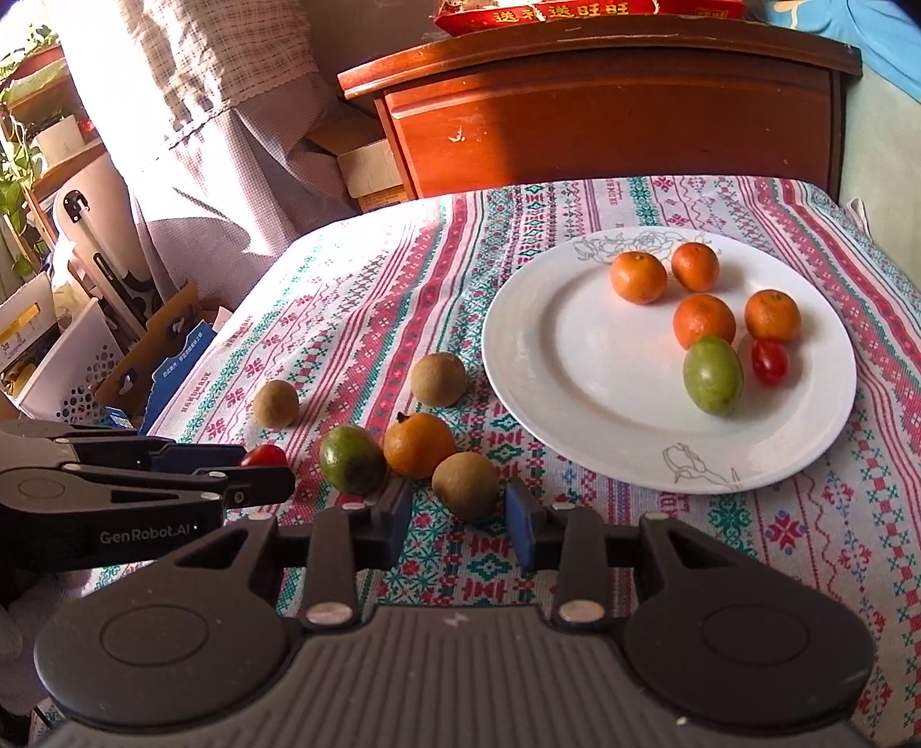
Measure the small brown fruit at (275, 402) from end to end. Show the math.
True span ≈ 2.8 cm
Edges: (272, 429), (279, 380)
Span in pixels = √((279 − 272)² + (429 − 380)²) = 49 px
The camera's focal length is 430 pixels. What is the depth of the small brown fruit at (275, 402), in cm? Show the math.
Distance from the camera = focal length × true span ÷ span in pixels = 430 × 2.8 ÷ 49 = 24.6 cm
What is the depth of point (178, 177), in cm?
46.5
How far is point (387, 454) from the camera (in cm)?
18.0
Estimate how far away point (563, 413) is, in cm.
18.1
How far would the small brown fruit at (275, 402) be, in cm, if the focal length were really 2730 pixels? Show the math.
Distance from the camera = focal length × true span ÷ span in pixels = 2730 × 2.8 ÷ 49 = 156.0 cm
